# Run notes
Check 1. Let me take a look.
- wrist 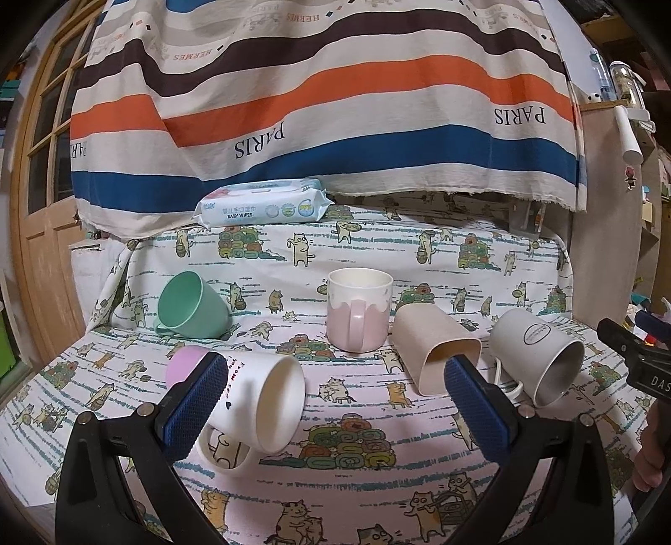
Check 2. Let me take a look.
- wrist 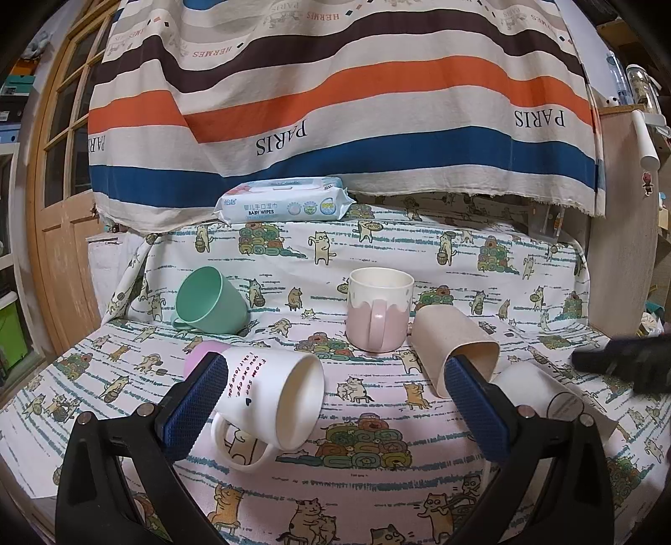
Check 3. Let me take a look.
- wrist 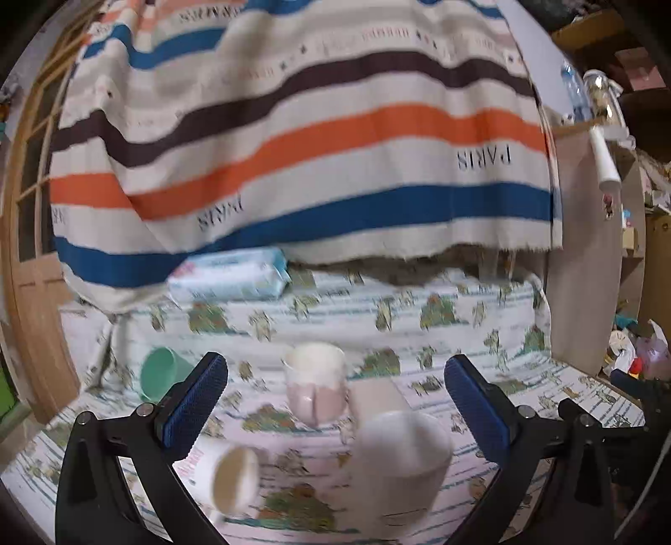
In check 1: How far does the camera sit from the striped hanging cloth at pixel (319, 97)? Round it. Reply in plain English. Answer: Seen from the camera, the striped hanging cloth at pixel (319, 97) lies at a depth of 36 cm.
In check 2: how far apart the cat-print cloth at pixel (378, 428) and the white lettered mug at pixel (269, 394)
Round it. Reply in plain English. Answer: distance from the cat-print cloth at pixel (378, 428) to the white lettered mug at pixel (269, 394) is roughly 11 cm
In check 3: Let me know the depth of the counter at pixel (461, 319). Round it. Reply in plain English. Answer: Measured from the camera, the counter at pixel (461, 319) is 44 cm away.
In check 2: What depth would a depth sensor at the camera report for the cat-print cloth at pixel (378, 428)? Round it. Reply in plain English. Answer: The z-distance from the camera to the cat-print cloth at pixel (378, 428) is 20 cm.
